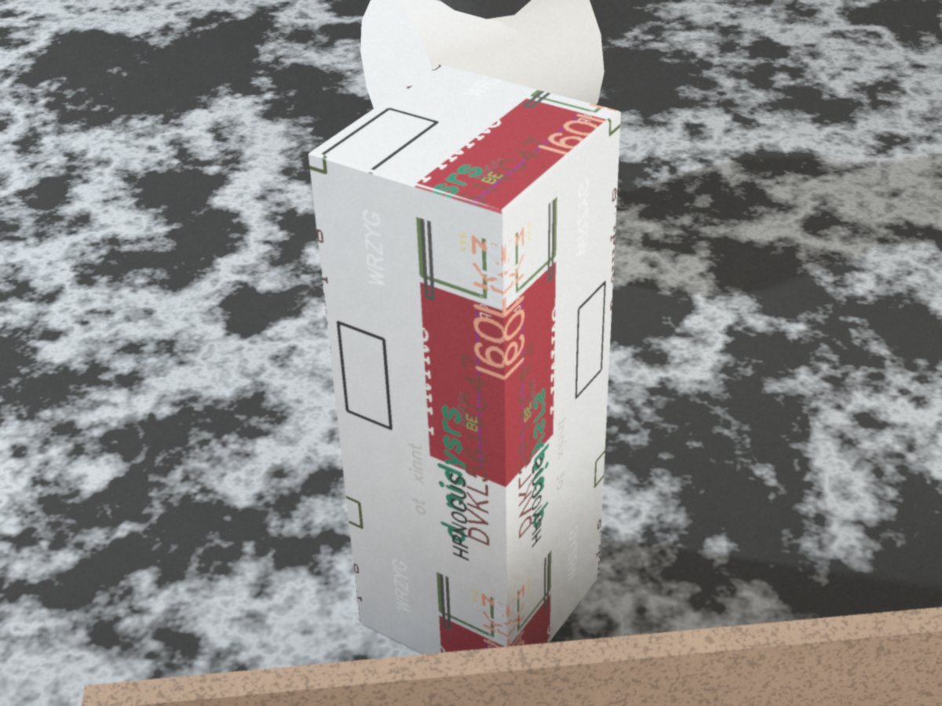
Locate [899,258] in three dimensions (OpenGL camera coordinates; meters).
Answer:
(0.228, 0.050, -0.720)

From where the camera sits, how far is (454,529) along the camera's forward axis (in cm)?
46.0

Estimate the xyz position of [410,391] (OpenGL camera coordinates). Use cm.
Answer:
(-1.9, -1.2, -43.3)

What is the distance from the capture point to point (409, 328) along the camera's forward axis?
417 mm

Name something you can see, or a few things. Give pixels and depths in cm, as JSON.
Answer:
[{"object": "box", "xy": [470, 353], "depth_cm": 40.8}]

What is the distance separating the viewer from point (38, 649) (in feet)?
1.70

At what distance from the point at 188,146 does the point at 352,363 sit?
0.44 m

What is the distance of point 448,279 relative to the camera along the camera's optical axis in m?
0.40

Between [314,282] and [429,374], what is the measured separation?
0.30 m

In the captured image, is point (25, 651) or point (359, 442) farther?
point (25, 651)

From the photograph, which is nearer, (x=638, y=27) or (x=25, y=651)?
(x=25, y=651)

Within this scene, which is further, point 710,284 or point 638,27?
point 638,27

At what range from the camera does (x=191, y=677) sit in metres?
0.35

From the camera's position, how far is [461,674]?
1.161ft

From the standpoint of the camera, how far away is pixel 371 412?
45.0 centimetres

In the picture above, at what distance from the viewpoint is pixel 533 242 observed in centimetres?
39.3

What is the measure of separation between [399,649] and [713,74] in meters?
0.52

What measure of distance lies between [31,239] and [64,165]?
0.08m
